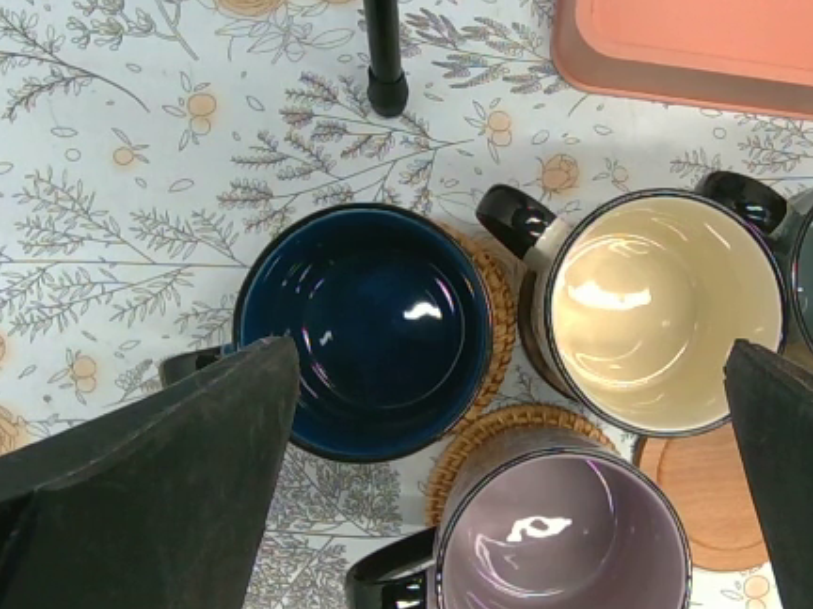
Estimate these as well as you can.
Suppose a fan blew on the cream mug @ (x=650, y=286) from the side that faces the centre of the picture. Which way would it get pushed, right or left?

Right.

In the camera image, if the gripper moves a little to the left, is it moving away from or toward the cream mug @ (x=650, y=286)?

Away from.

